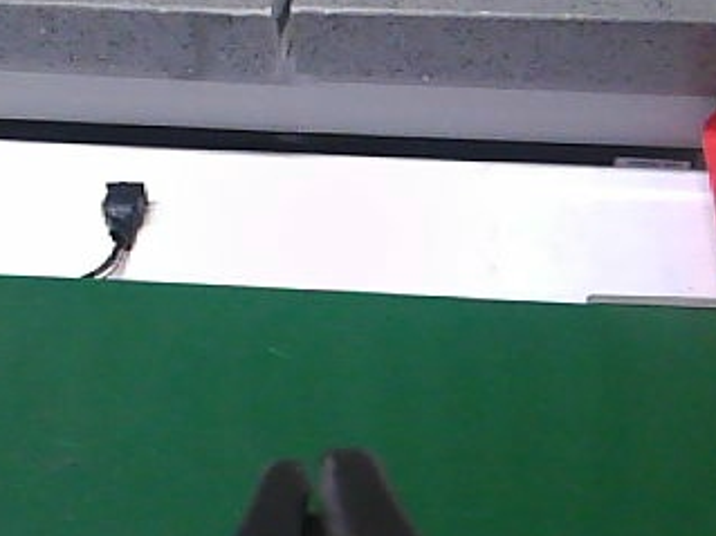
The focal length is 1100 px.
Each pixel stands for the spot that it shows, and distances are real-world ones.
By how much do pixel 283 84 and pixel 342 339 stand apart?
21.4 cm

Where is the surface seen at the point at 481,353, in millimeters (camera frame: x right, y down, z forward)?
(45, 31, 410)

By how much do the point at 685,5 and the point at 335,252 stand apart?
20.5 cm

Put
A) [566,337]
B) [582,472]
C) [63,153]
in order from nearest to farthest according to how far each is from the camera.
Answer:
[582,472]
[566,337]
[63,153]

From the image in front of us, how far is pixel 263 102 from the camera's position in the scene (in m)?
0.601

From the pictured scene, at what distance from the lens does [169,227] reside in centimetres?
57.3

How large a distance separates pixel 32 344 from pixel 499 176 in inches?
10.96

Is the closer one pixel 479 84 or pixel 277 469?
pixel 277 469

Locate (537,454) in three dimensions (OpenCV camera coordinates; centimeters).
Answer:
(6.0, 6.3, 37.9)

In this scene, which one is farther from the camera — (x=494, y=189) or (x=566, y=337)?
(x=494, y=189)

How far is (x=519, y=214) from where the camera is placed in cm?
57.3

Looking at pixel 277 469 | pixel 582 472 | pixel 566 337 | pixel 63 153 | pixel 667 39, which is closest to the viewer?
pixel 277 469

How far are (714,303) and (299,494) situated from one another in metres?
0.352

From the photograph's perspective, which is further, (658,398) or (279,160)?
(279,160)

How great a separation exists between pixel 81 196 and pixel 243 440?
0.257 meters

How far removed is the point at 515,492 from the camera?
36.8 cm

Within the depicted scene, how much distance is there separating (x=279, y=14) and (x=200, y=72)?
0.056 meters

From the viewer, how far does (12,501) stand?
0.370m

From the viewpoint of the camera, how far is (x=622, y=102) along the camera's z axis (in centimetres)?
57.5

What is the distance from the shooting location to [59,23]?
1.841ft

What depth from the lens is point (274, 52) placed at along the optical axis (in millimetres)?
558

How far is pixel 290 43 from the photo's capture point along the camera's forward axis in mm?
556

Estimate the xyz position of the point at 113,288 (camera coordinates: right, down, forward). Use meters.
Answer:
(-0.098, 0.008, 0.440)
